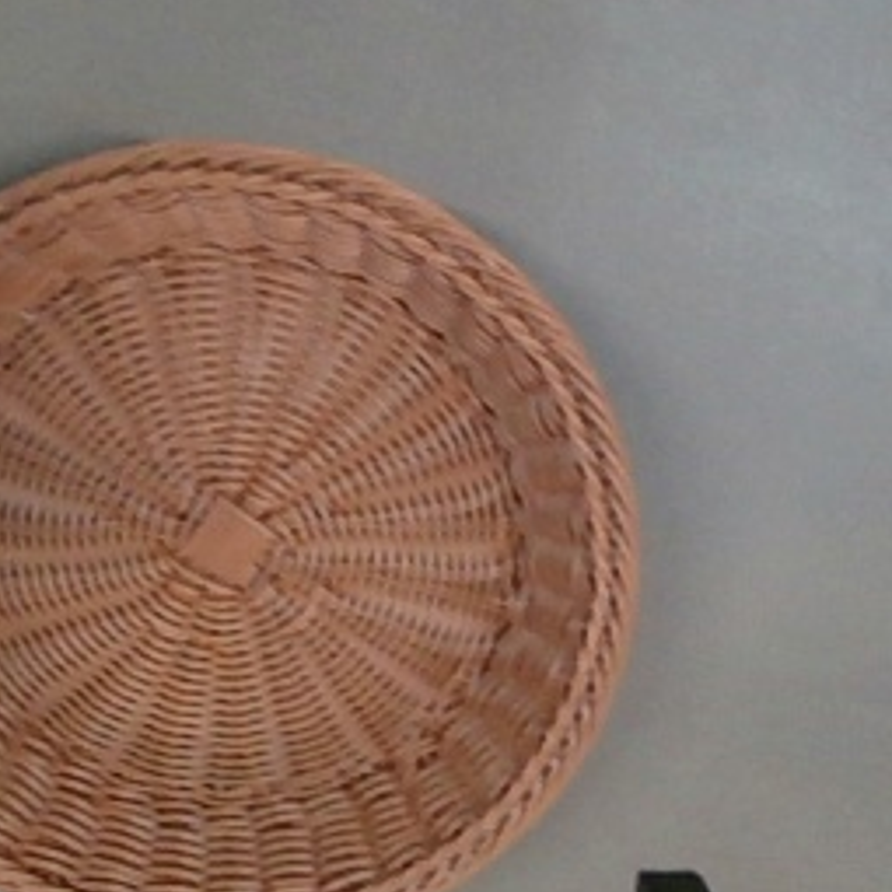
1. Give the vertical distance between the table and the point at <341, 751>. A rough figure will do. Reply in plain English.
Its height is 16 millimetres.
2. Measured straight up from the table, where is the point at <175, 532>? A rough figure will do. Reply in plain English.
It's 20 millimetres up.
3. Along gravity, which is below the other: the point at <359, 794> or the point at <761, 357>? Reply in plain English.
It's the point at <761, 357>.
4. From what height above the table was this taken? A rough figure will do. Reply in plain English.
The camera is at 510 millimetres.
